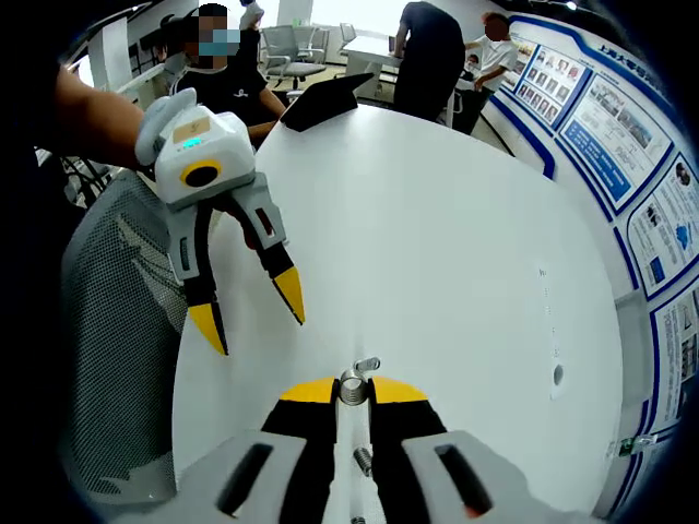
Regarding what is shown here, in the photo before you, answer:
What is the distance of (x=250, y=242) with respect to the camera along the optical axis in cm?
19.7

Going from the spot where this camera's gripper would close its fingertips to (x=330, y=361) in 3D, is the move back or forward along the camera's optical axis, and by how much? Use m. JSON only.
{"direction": "forward", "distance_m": 0.108}

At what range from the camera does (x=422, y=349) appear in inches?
10.07

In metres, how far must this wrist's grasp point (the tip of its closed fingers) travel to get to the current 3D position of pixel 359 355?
0.122

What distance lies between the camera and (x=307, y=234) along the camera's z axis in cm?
30.2

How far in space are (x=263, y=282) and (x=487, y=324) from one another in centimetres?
30.8

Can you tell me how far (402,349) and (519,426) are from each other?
0.793 feet

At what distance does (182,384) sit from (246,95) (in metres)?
0.903

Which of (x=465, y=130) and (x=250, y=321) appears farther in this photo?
(x=465, y=130)

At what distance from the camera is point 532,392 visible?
9.58 inches

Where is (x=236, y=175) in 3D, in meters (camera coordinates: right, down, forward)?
(-0.084, -0.067, 0.139)

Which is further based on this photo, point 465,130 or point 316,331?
point 465,130

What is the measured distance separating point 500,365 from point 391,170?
0.375 m

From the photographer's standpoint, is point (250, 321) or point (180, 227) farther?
point (250, 321)

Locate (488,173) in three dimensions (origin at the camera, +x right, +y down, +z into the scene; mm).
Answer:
(346, -248, 480)

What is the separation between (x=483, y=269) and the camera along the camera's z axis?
0.328 metres

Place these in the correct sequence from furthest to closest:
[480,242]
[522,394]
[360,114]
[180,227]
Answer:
[360,114] > [480,242] > [522,394] > [180,227]

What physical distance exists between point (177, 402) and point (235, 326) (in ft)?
0.415

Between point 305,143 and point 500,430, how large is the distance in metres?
0.595

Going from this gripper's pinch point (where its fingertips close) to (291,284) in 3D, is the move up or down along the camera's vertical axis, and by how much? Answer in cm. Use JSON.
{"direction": "up", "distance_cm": 5.0}

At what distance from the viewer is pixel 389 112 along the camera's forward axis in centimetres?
53.5

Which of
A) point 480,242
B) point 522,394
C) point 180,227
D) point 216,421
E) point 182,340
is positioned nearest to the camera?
point 180,227

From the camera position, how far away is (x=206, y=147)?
0.100m

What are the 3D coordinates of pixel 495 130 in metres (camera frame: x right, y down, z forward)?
(2.109, -2.075, 2.488)

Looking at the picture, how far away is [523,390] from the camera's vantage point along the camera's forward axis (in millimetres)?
244

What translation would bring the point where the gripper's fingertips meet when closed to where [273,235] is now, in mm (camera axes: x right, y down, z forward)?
(-67, -89, 47)

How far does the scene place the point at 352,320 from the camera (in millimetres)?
260
